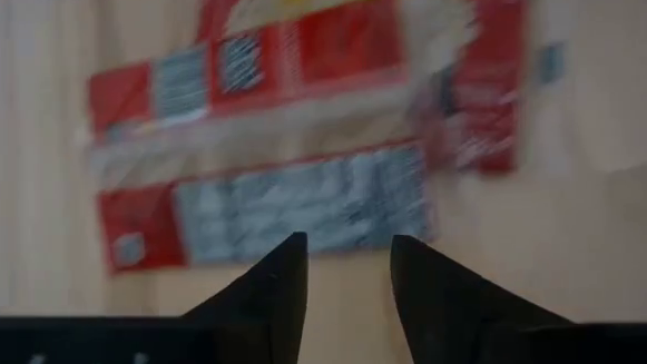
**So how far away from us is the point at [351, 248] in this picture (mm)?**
approx. 165 mm

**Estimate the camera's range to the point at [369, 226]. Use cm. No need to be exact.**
approx. 16 cm

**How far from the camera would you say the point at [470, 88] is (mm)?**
approx. 165 mm

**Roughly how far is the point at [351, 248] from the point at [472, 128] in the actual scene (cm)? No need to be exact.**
approx. 8 cm

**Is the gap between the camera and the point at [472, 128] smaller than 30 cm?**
yes

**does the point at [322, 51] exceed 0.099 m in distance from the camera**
yes

